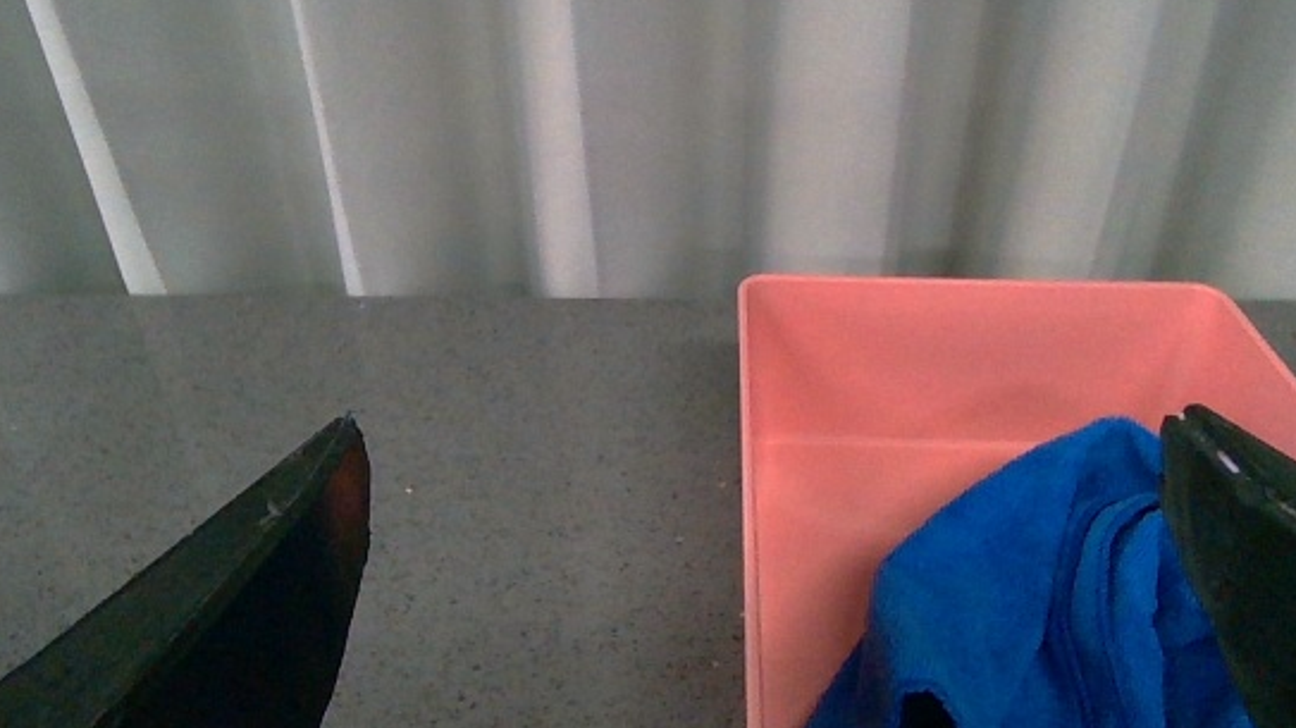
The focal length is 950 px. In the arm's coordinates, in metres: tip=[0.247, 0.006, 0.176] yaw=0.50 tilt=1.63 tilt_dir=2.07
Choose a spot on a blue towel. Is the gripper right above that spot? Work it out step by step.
Blue towel: pixel (1048, 619)
Where the gripper would land: below the image
Error right in the image ≈ 0.139 m
Error up in the image ≈ 0.186 m
Image right, in the arm's axes = (cos(yaw), sin(yaw)) = (cos(0.50), sin(0.50)) = (0.878, 0.479)
Image up, in the arm's axes = (-sin(yaw), cos(yaw)) = (-0.479, 0.878)
Move = error right * image right + error up * image up = 0.139 * (0.878, 0.479) + 0.186 * (-0.479, 0.878) = (0.033, 0.230) m
New position = tip + move = (0.247, 0.006) + (0.033, 0.230) = (0.280, 0.236) m
Distance to move = sqrt(0.033^2 + 0.230^2) = 0.232 m
Lined up (within 0.02 m)? 0.232 >= 0.02, so no
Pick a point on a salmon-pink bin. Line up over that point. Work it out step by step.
Salmon-pink bin: pixel (905, 383)
Where the gripper would land: below the image
Error right in the image ≈ 0.117 m
Error up in the image ≈ 0.348 m
Image right, in the arm's axes = (cos(yaw), sin(yaw)) = (cos(0.50), sin(0.50)) = (0.878, 0.479)
Image up, in the arm's axes = (-sin(yaw), cos(yaw)) = (-0.479, 0.878)
Move = error right * image right + error up * image up = 0.117 * (0.878, 0.479) + 0.348 * (-0.479, 0.878) = (-0.064, 0.362) m
New position = tip + move = (0.247, 0.006) + (-0.064, 0.362) = (0.183, 0.368) m
Distance to move = sqrt((-0.064)^2 + 0.362^2) = 0.368 m
Lined up before the move (within 0.02 m)? 0.368 >= 0.02, so no
